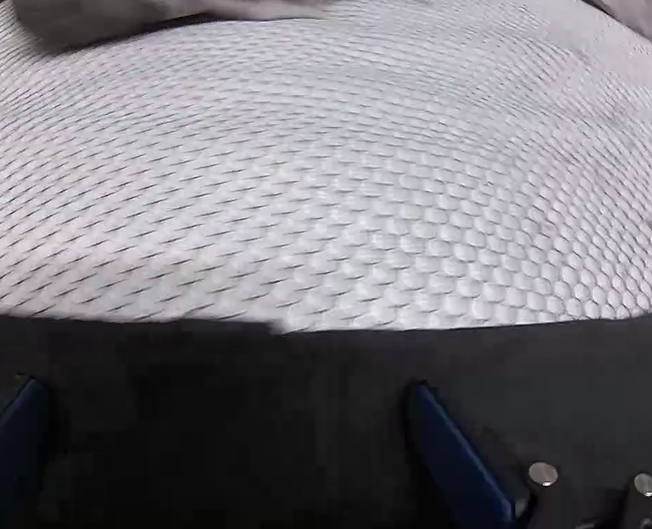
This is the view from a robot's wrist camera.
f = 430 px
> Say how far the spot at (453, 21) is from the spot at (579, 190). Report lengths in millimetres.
167 millimetres
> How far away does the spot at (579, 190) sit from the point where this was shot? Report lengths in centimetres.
18.0 centimetres
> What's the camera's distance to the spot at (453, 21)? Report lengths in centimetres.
27.0 centimetres
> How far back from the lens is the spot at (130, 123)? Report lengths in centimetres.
17.3 centimetres
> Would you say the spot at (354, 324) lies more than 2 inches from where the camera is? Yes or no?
yes
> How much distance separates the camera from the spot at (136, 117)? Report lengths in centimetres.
17.5 centimetres
